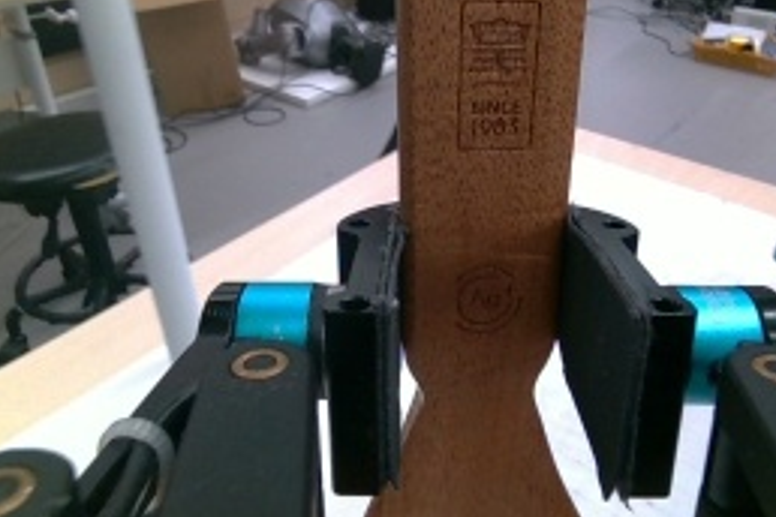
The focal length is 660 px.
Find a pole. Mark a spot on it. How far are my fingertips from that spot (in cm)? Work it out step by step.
Where the fingertips would meet: at (474, 271), depth ≈ 11.4 cm
Pole: at (127, 94), depth ≈ 24.1 cm
Ahead = object depth − fingertip depth = 24.1 − 11.4 = 12.7 cm
Right of the fingertips ≈ -11.7 cm
Down from the fingertips ≈ -5.7 cm
Distance = √(ahead² + right² + down²) = √(12.7² + (-11.7)² + (-5.7)²) = 18.2 cm
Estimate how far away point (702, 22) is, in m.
3.372
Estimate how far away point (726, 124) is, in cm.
232.0
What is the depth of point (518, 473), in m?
0.102
